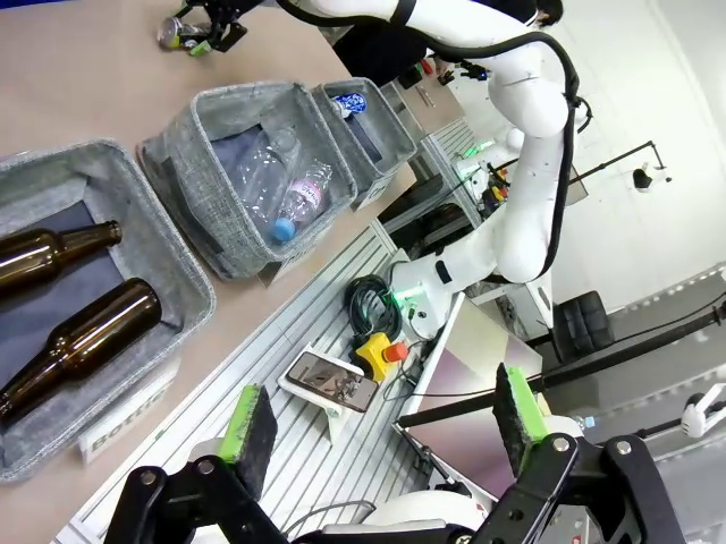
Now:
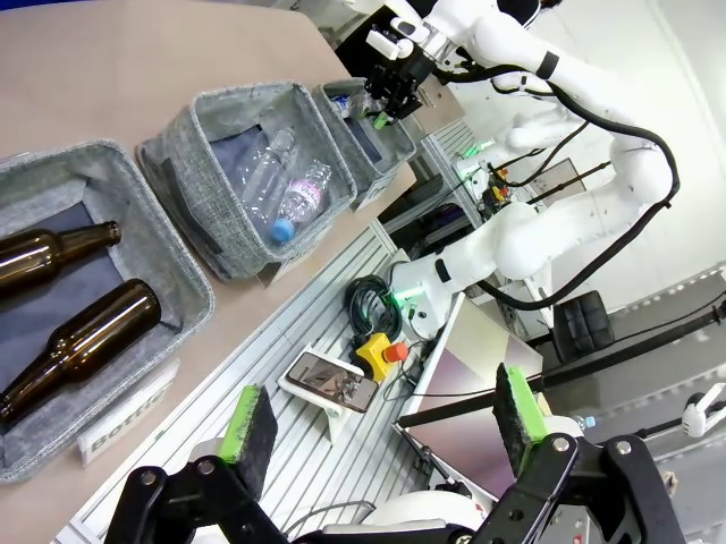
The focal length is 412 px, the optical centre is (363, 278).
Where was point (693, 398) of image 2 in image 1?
[693, 398]
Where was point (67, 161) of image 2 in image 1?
[67, 160]
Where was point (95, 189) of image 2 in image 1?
[96, 188]
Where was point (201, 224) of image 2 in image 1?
[202, 224]
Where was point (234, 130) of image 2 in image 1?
[235, 130]
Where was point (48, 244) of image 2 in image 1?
[48, 243]
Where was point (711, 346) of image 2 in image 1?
[711, 346]
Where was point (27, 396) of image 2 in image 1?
[26, 394]
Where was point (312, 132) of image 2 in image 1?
[313, 131]
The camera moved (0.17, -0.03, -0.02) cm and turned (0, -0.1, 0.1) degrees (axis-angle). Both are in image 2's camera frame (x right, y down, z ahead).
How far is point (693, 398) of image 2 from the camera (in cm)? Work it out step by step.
In image 1: (693, 398)
Lens distortion: too large to triangulate
Depth by eye ≈ 102.6 cm
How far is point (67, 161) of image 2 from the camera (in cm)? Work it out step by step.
In image 1: (67, 160)
Lens distortion: too large to triangulate
Depth by eye ≈ 33.0 cm
